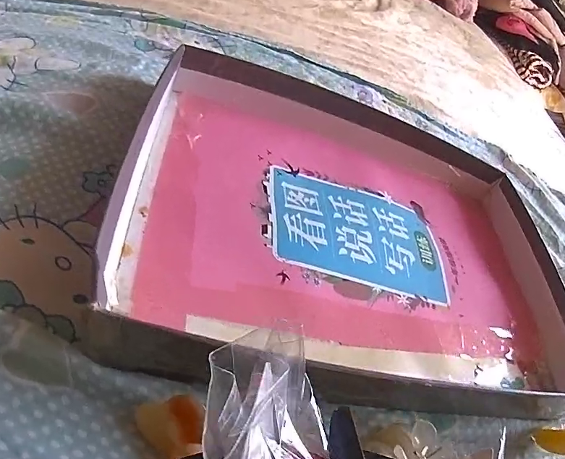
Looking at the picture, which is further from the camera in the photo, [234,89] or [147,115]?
[234,89]

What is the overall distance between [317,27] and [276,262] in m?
0.443

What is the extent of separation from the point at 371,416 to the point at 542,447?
142mm

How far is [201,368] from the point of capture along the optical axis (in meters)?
0.155

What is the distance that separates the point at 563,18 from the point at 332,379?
2002mm

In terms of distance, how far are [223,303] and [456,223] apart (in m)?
0.225

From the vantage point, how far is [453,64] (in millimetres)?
782

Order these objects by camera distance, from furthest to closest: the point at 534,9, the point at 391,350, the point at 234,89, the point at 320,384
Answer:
the point at 534,9, the point at 234,89, the point at 391,350, the point at 320,384

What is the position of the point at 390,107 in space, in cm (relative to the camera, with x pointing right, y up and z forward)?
(11.1, 13.2, 45.1)

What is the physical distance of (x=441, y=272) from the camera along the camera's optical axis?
0.284 m

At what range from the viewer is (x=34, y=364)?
0.141m

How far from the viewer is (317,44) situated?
0.510 metres

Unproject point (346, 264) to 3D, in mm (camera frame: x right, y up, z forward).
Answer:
(36, -19, 250)

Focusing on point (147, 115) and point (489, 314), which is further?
point (489, 314)

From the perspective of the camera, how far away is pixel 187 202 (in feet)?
0.777

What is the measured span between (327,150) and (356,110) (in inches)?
1.64

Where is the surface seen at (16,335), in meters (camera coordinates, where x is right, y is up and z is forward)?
(-0.099, -0.035, 0.140)

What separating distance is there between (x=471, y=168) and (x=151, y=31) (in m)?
0.311

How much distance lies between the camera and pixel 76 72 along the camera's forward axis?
27.9cm

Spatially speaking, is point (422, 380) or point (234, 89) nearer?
point (422, 380)

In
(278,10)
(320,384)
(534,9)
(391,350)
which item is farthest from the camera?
(534,9)

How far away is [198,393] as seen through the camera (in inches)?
6.36

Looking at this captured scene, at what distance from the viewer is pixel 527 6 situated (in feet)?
4.468
